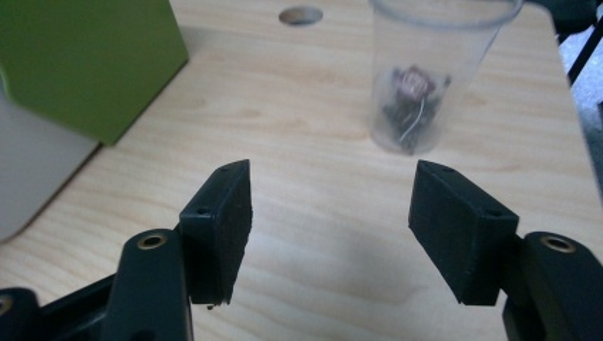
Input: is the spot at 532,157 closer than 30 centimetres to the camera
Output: Yes.
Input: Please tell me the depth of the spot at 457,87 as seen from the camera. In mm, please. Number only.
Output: 167
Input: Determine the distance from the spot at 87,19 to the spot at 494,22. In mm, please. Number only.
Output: 226
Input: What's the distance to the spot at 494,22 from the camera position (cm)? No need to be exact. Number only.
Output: 13
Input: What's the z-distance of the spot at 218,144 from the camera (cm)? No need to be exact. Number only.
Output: 22
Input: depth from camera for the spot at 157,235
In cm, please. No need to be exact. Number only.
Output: 7
